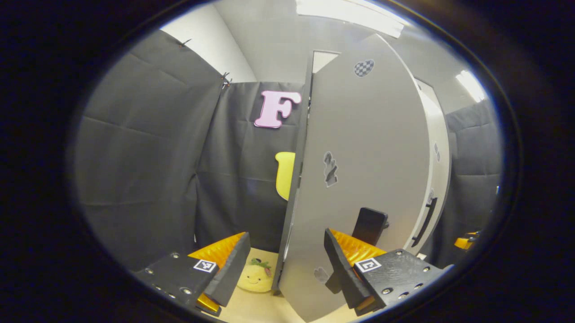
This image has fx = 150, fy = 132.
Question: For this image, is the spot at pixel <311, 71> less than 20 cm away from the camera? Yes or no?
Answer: no

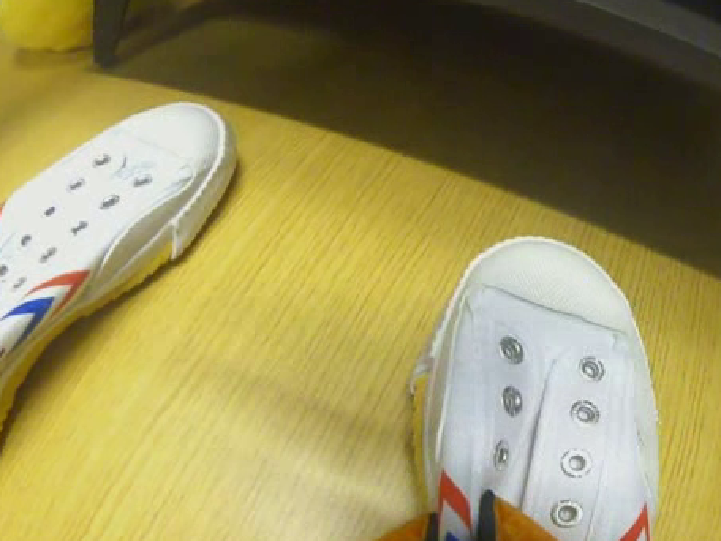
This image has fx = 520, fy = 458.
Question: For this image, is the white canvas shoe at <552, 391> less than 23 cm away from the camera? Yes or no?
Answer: yes

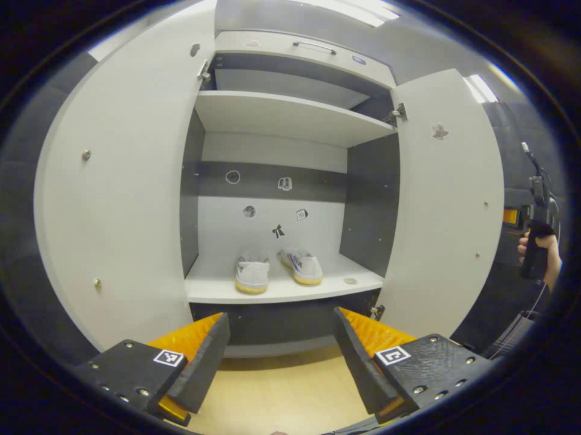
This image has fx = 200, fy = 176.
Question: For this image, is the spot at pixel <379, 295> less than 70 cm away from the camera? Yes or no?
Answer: yes

